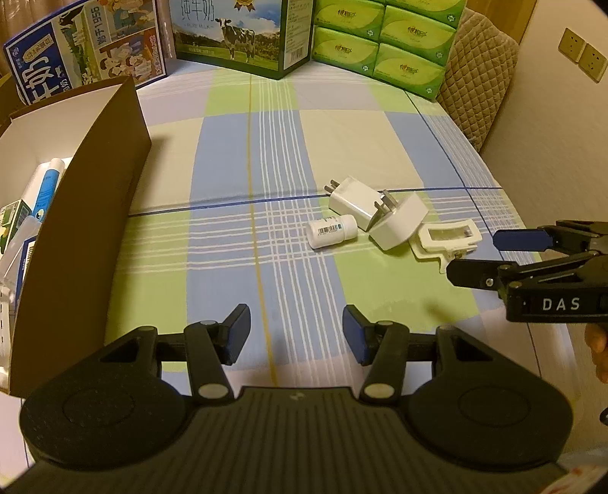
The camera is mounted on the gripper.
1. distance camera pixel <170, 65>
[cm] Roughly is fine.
The camera is 48 cm from pixel <170, 65>.
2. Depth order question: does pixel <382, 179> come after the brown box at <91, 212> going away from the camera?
Yep.
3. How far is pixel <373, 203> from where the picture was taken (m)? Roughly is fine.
Depth: 0.29 m.
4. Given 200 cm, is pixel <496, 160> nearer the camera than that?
Yep.
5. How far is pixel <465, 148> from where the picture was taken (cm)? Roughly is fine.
Looks like 40 cm.
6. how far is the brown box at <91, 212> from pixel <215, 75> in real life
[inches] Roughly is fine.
Best guess: 15 in.
